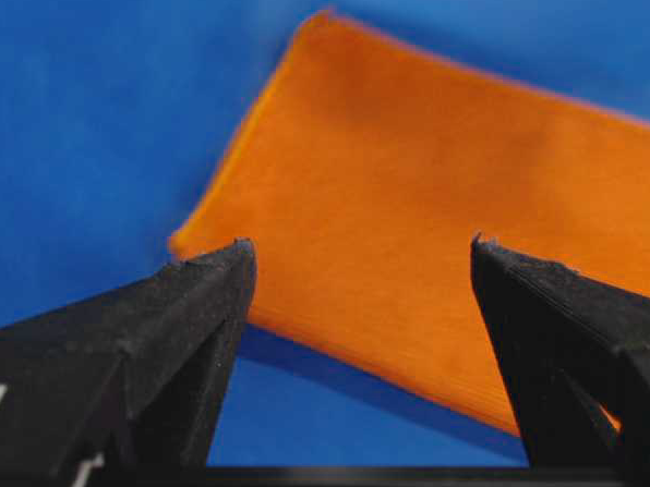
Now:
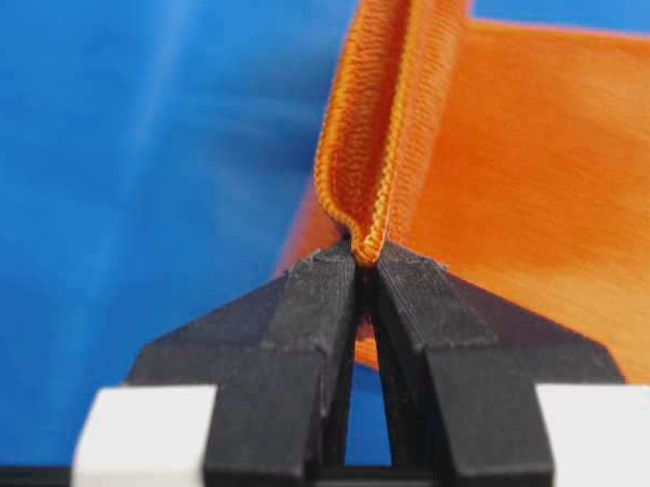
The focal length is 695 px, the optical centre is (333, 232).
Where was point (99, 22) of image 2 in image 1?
[215, 51]
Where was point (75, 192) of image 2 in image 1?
[171, 205]
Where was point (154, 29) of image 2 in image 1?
[265, 69]
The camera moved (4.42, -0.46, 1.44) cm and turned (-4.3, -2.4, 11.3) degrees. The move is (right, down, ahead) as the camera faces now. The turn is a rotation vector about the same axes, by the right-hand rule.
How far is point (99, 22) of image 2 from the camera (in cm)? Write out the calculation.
Same point in image 1: (215, 51)
Lens distortion: small
With the camera's turn undone = (215, 51) rotated by (4.3, 2.4, -11.3) degrees = (204, 20)
Disparity in x = 204 - 99 = 105 px
Pixels from centre = 204 - 333 = -129 px
Depth = (focal length * move right - pixels from centre * move ahead) / disparity = (695 * 4.42 - (-129) * 1.44) / 105 = (3071.9 - (-185.76)) / 105 = 3257.66 / 105 = 31.0 cm
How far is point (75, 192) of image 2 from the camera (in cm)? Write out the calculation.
Same point in image 1: (171, 205)
Lens distortion: small
With the camera's turn undone = (171, 205) rotated by (4.3, 2.4, -11.3) degrees = (193, 183)
Disparity in x = 193 - 75 = 118 px
Pixels from centre = 193 - 333 = -140 px
Depth = (focal length * move right - pixels from centre * move ahead) / disparity = (695 * 4.42 - (-140) * 1.44) / 118 = (3071.9 - (-201.6)) / 118 = 3273.5 / 118 = 27.7 cm
